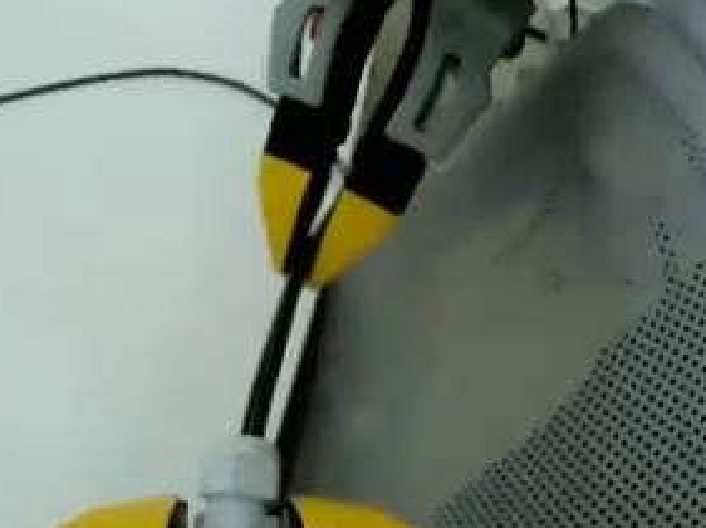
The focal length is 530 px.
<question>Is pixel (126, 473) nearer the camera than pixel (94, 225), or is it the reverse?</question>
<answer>pixel (126, 473)</answer>
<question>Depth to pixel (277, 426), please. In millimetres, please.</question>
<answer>268</answer>
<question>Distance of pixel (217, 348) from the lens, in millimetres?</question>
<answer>281</answer>
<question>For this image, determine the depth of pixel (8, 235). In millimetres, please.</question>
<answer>285</answer>
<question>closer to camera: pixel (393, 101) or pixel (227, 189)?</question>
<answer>pixel (393, 101)</answer>
